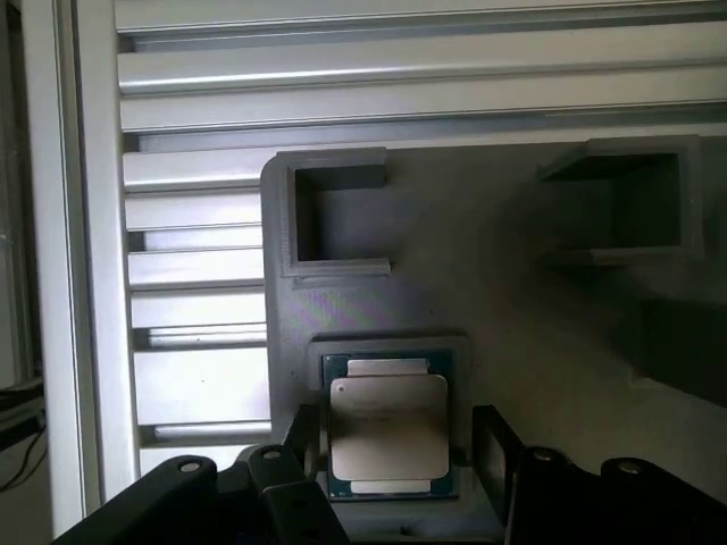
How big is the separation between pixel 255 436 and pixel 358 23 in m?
0.169

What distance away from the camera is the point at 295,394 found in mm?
169

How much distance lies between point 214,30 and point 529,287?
0.159 m

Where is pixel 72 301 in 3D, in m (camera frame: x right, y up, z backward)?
(-0.116, -0.009, -0.176)

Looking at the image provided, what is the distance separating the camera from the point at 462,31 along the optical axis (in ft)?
0.577

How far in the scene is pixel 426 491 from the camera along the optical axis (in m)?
0.157

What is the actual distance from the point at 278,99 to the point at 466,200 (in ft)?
0.273

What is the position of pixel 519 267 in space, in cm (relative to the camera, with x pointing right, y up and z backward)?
(5.9, 0.4, -16.8)

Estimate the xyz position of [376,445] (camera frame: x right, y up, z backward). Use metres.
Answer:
(0.005, -0.058, -0.155)

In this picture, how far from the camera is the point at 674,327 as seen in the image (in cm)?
15.0

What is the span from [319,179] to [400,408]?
83 mm

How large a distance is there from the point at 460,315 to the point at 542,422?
2.06 inches

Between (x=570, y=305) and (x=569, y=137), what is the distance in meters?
0.066

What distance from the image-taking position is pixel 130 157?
0.578 feet

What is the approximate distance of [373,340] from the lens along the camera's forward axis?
0.161 meters

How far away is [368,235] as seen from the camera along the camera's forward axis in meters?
0.170

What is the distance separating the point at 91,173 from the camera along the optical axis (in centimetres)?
17.7

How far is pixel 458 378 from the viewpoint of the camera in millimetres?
159
